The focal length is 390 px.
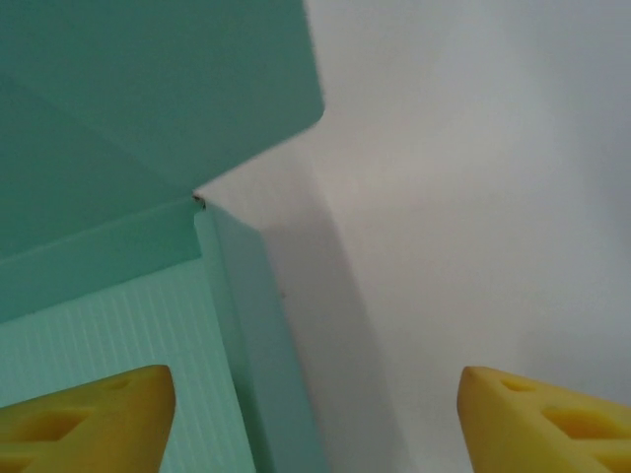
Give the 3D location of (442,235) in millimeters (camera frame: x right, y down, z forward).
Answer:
(41, 0, 125)

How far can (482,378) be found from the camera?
0.083m

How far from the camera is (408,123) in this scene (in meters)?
0.130

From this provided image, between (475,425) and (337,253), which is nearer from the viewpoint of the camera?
(475,425)

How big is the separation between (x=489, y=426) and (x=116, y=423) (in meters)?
0.073

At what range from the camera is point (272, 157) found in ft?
0.442

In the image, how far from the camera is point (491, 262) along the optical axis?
0.123 meters

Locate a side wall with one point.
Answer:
[258,334]

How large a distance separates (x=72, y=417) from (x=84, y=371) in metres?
0.078

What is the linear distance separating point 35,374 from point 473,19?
0.658 ft

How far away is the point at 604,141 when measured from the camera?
0.402 feet

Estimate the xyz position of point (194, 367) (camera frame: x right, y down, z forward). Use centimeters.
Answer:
(-4.2, 4.5, 13.1)

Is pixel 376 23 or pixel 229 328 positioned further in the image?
pixel 376 23

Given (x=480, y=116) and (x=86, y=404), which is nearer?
(x=86, y=404)

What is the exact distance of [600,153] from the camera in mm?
122

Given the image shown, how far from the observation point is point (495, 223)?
124 mm

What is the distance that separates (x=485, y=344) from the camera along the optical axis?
0.121m

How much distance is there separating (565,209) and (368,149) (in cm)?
6.6
